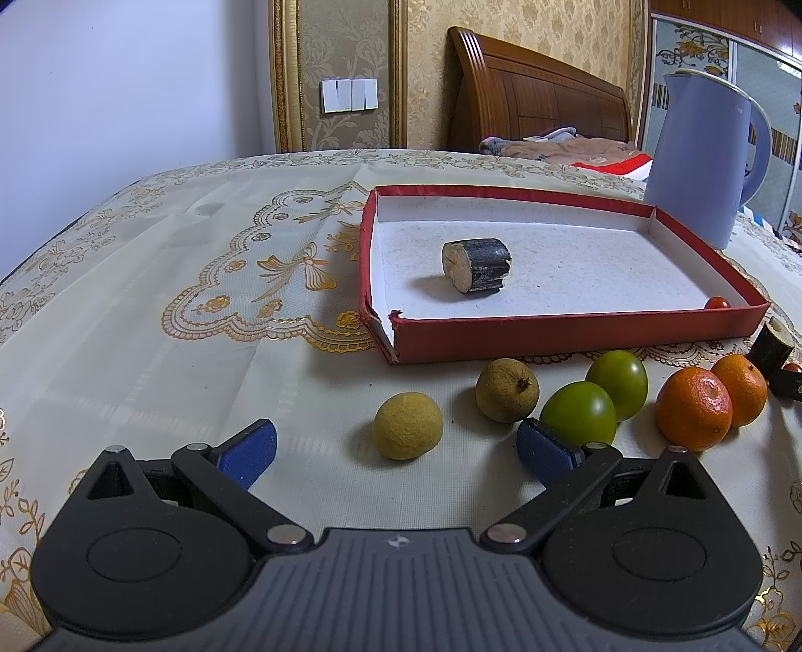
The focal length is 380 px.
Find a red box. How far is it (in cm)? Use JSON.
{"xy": [586, 257], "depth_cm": 29.0}
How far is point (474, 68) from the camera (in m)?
0.987
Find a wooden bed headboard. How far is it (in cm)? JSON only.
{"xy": [516, 94], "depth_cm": 115.6}
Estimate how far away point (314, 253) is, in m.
0.275
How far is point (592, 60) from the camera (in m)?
1.542
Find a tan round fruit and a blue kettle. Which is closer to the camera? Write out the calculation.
Tan round fruit: pixel (508, 390), depth ≈ 15.1 cm
Blue kettle: pixel (697, 182), depth ≈ 33.3 cm
Compare the depths: 15.1 < 33.3
Answer: tan round fruit
